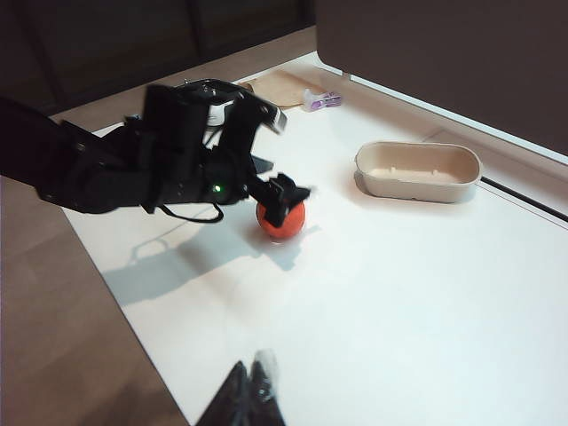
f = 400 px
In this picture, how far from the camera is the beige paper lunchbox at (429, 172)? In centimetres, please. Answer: 69.8 centimetres, roughly.
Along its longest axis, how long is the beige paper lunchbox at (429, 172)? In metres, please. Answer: Roughly 0.186 metres.
